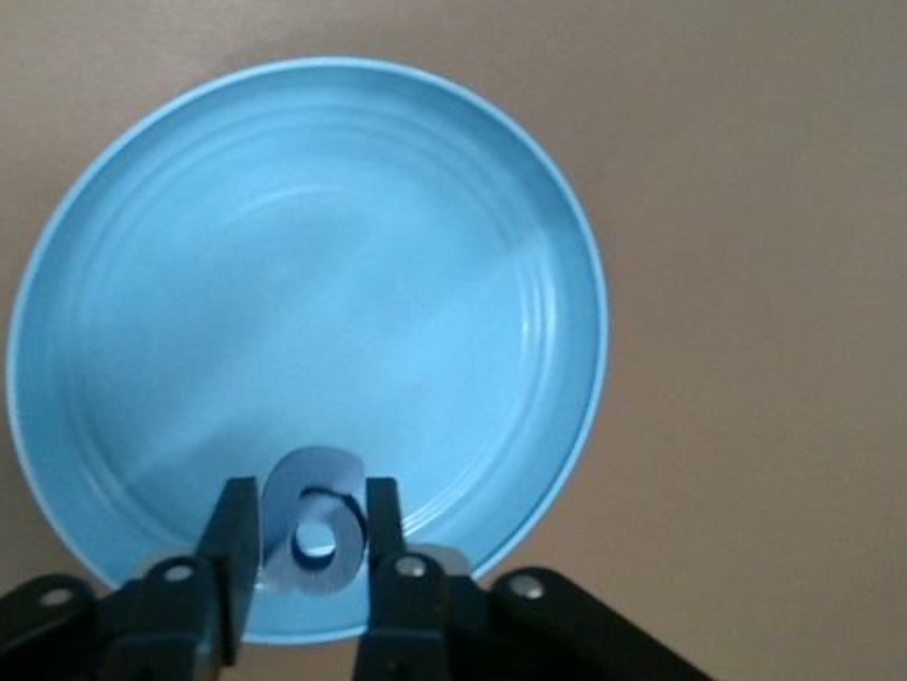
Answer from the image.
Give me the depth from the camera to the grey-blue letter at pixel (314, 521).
5.7 in or so.
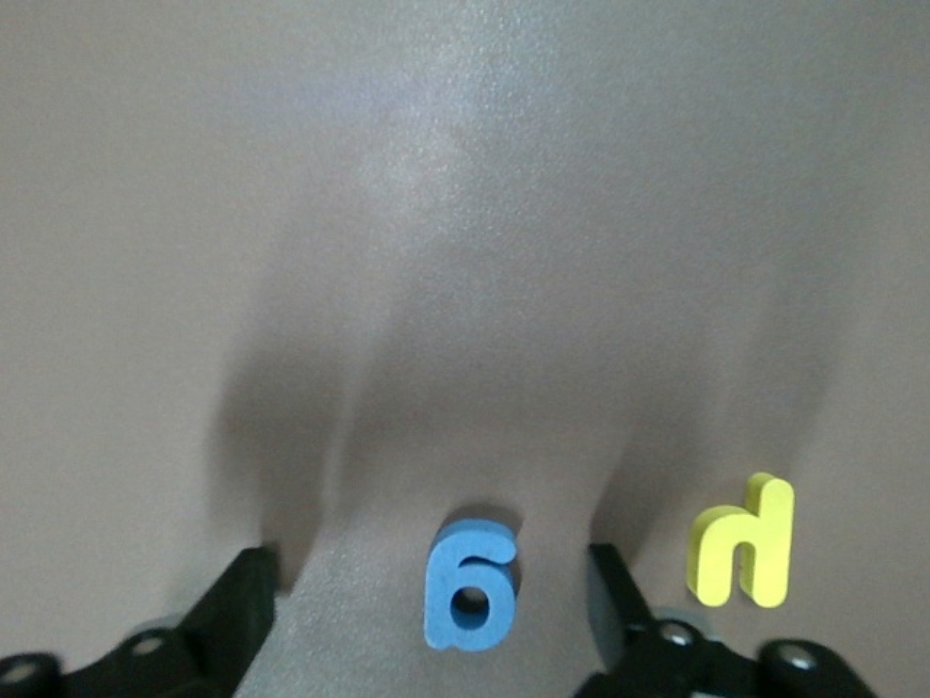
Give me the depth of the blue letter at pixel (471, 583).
5.6 in or so.
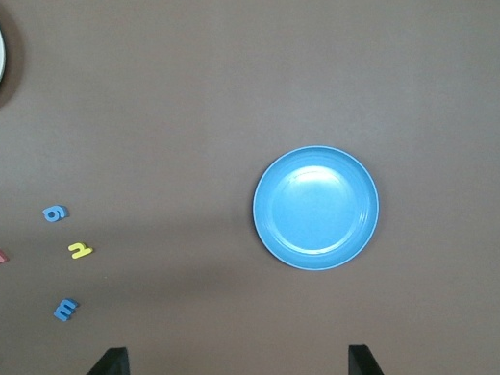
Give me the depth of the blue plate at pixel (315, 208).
23.7 in or so.
